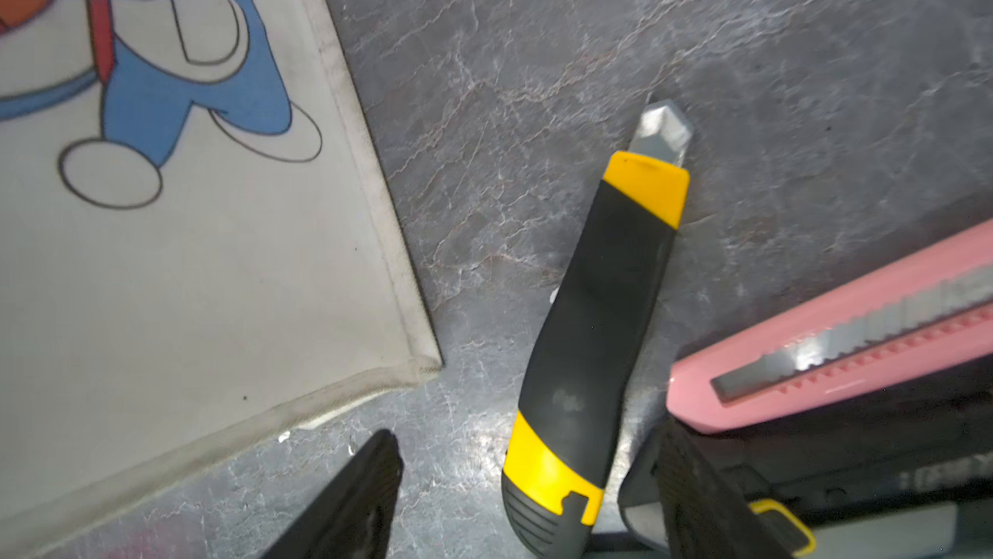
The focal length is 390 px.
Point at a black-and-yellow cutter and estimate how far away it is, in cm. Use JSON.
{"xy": [595, 324], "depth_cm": 13.9}
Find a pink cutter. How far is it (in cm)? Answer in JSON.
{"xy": [856, 377], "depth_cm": 11.7}
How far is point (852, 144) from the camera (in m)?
0.124
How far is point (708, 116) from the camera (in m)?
0.139
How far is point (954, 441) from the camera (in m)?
0.106
